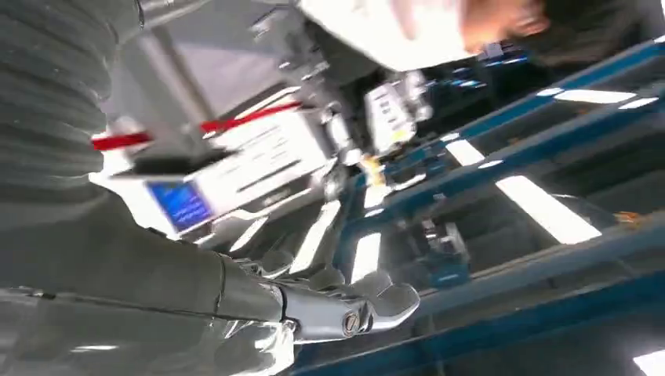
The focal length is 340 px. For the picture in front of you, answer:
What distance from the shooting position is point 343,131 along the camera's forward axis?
1963mm
